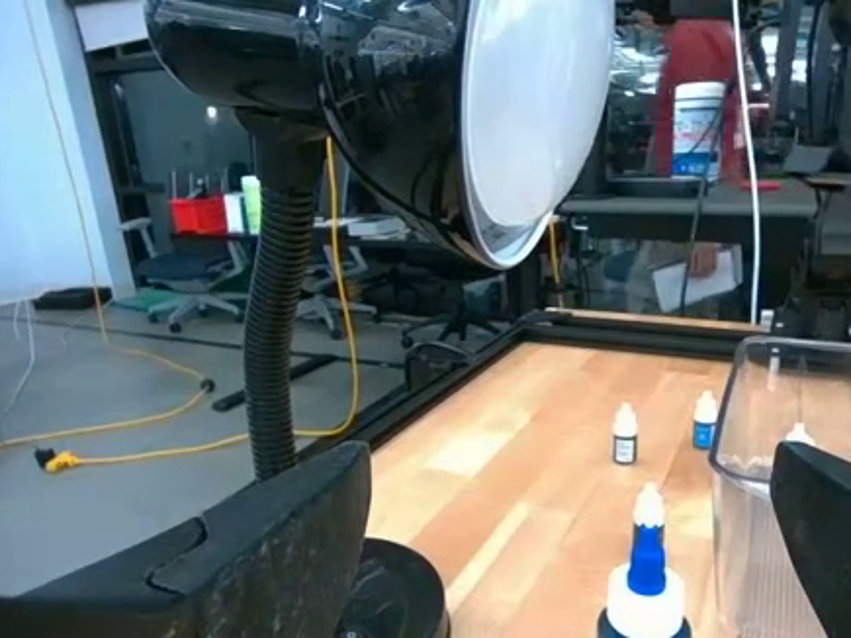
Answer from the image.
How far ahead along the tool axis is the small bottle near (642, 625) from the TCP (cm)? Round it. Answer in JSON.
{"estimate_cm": 8}

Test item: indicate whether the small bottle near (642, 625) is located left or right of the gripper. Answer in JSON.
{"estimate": "right"}

